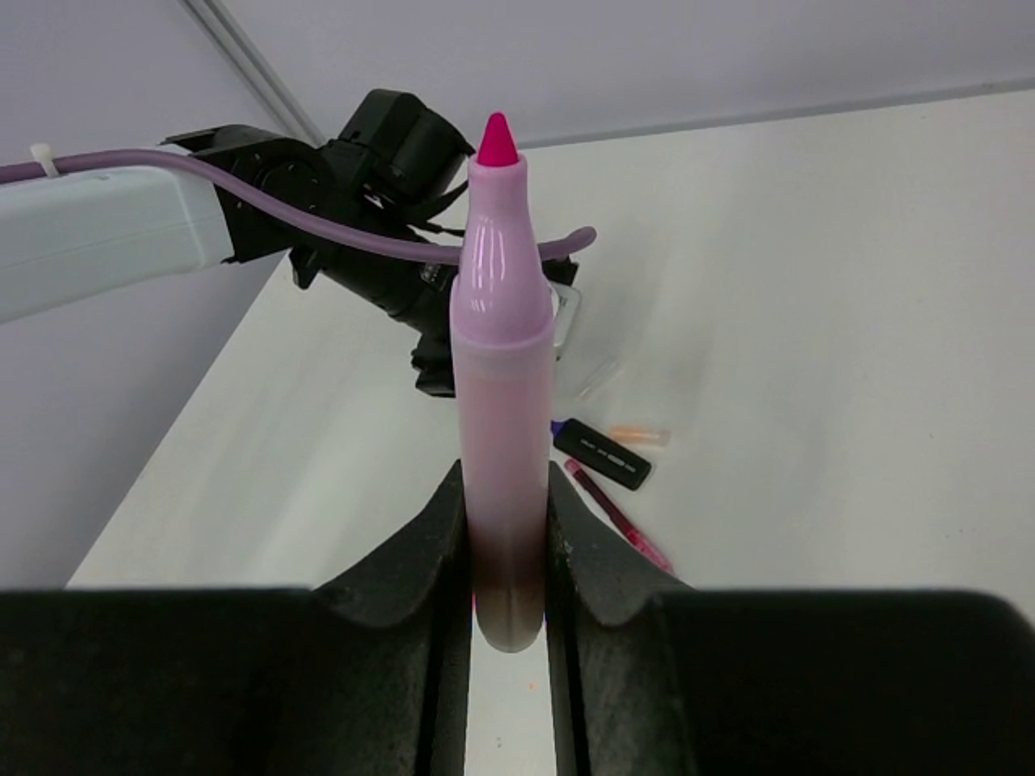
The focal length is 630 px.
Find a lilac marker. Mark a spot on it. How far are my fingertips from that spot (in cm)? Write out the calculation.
Where the fingertips would meet: at (506, 477), depth ≈ 14.9 cm
Lilac marker: at (502, 311), depth ≈ 8.2 cm
Ahead = object depth - fingertip depth = 8.2 - 14.9 = -6.7 cm
Right of the fingertips ≈ 0.0 cm
Down from the fingertips ≈ -3.1 cm
Distance = √(ahead² + right² + down²) = √((-6.7)² + 0.0² + (-3.1)²) = 7.4 cm
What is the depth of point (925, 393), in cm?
39.7
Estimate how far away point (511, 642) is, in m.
0.125
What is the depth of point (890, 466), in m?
0.383
